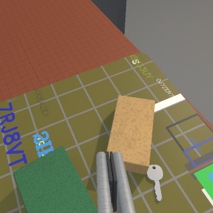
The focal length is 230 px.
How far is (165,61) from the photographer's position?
1.450m

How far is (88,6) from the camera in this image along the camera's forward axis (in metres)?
0.492

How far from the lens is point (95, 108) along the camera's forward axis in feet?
1.110

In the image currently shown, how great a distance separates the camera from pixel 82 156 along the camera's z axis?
0.970ft

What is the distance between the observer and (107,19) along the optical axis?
0.464 m

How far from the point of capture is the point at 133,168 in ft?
0.897
